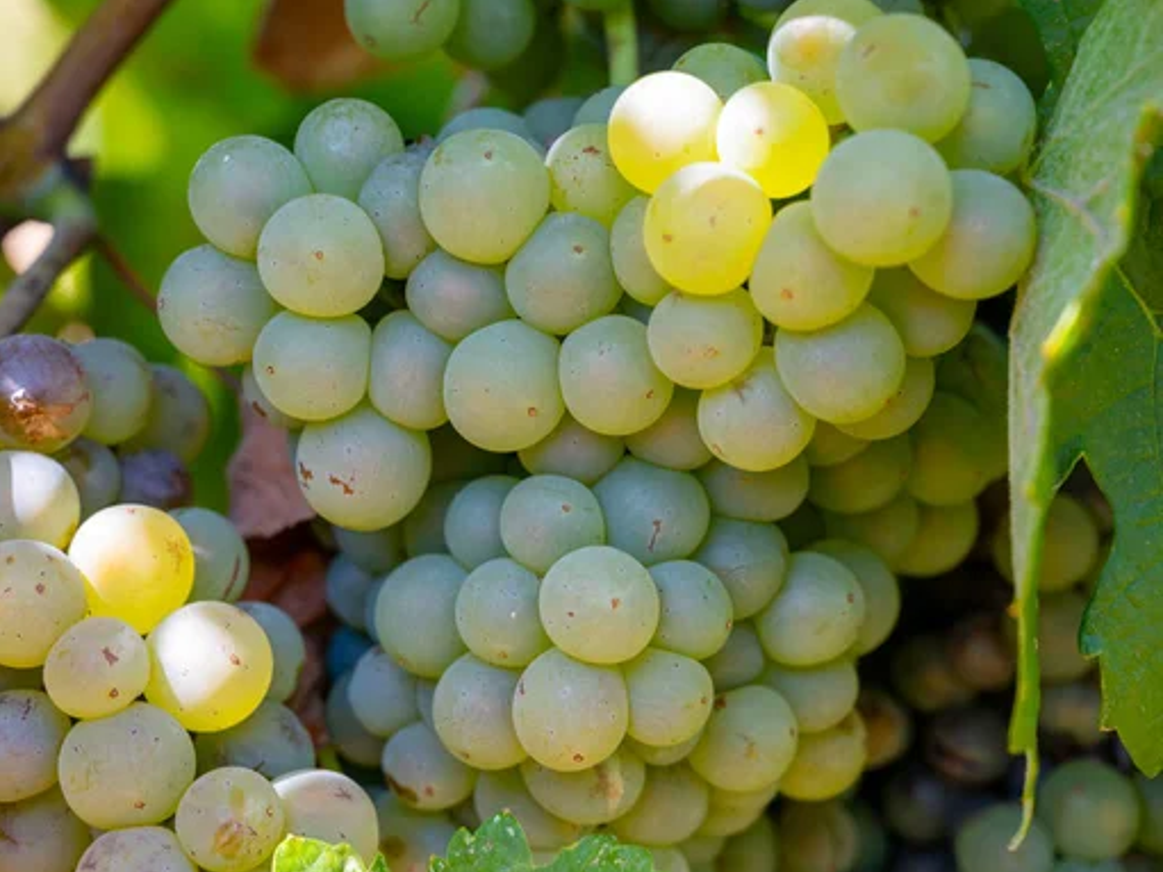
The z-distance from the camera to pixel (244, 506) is 334 millimetres.
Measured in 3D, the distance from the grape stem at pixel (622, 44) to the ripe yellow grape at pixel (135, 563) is 87 millimetres.
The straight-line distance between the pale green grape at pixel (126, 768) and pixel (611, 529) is 58 millimetres.
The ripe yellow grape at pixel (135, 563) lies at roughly 277 millimetres from the camera.
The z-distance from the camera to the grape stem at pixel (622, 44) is 308 millimetres.
